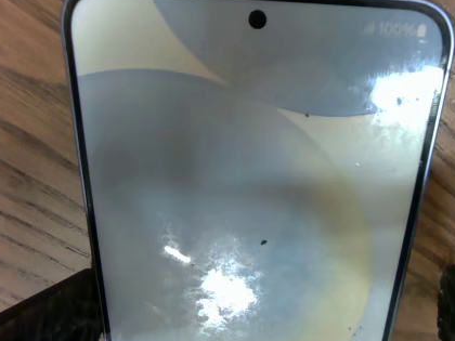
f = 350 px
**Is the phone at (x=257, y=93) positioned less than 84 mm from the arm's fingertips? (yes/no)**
Yes.

